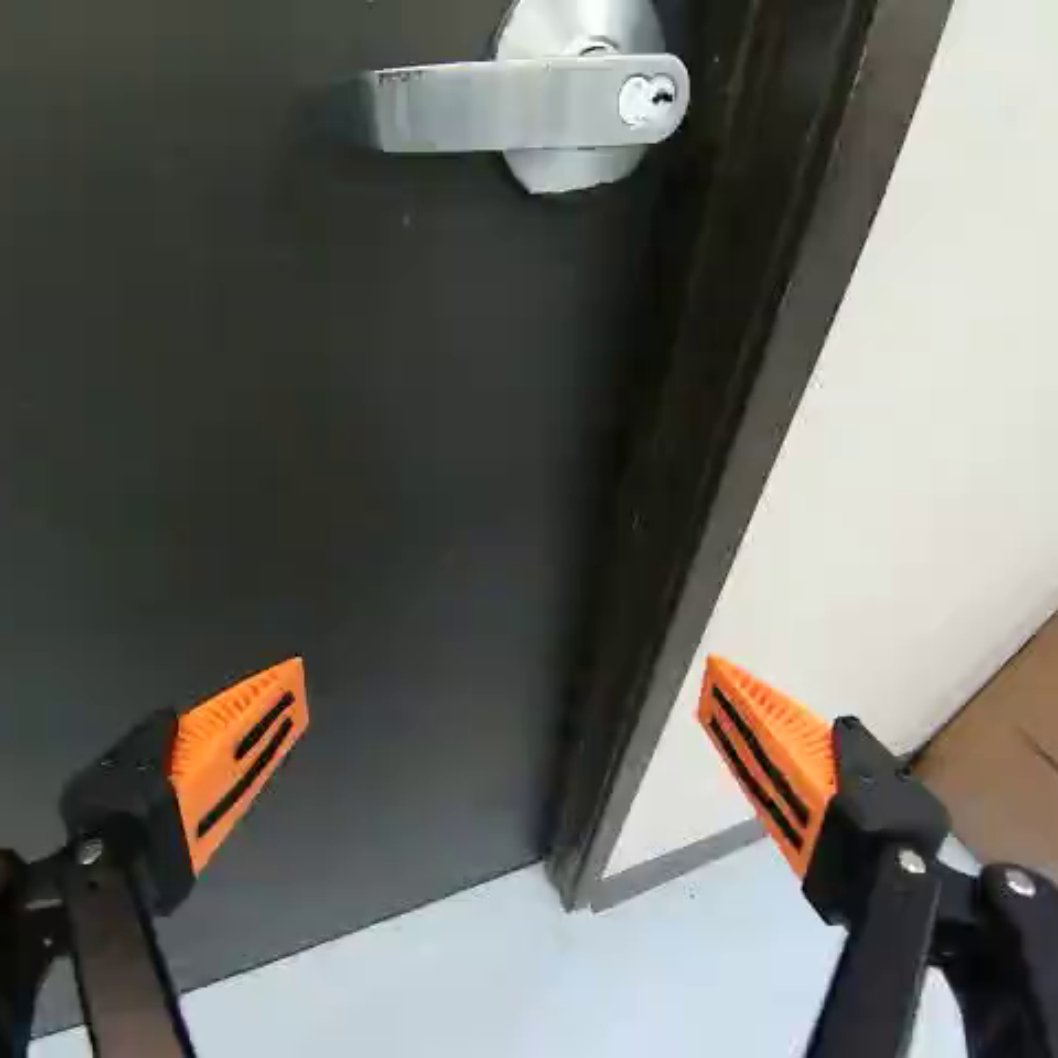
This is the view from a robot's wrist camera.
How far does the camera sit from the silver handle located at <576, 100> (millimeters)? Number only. 182
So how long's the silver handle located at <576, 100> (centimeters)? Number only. 11.9
